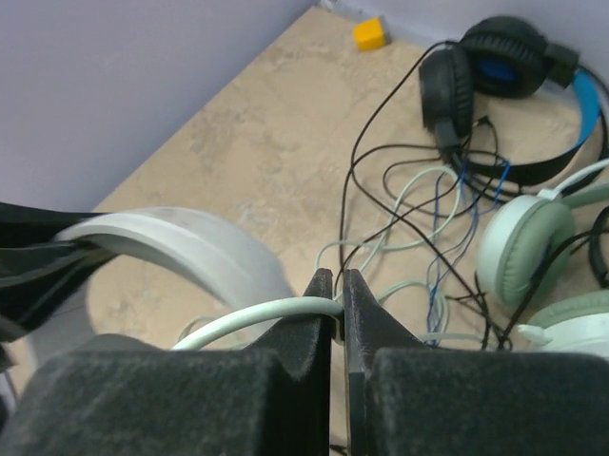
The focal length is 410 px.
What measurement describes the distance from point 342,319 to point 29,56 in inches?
24.13

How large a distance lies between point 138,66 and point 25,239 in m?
0.480

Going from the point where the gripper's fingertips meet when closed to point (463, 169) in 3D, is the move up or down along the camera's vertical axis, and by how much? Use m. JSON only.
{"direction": "up", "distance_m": 0.079}

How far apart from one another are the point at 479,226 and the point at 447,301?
0.091 meters

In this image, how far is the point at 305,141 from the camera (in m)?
0.571

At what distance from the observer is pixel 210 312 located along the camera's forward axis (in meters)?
0.501

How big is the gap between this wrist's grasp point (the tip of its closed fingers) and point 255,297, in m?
0.076

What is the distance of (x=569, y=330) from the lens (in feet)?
0.871

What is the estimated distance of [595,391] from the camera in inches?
1.18

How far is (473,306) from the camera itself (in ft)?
1.296

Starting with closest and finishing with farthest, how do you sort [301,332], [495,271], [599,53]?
[301,332] < [495,271] < [599,53]

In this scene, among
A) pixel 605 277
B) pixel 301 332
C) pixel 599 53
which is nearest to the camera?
pixel 301 332

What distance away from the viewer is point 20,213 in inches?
8.87

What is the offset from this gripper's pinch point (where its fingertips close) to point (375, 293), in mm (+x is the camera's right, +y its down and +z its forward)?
(64, 52, 290)

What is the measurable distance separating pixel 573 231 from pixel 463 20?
326 millimetres

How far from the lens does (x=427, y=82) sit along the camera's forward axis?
43.3 cm

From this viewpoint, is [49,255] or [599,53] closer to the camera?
[49,255]

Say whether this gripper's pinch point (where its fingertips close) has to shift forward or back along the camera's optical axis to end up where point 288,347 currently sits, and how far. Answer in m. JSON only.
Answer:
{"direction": "back", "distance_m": 0.069}

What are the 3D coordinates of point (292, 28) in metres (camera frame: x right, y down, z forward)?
(-0.018, -0.335, 0.698)

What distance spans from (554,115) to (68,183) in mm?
682

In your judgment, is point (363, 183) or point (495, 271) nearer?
point (495, 271)

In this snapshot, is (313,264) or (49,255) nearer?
(49,255)

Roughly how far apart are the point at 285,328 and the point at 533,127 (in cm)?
47.6

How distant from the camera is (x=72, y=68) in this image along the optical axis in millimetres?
579

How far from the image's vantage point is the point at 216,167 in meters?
0.607

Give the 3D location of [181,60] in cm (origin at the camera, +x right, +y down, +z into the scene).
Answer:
(-18.9, -26.0, 66.2)

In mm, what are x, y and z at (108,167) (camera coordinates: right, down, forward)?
(-309, -95, 684)
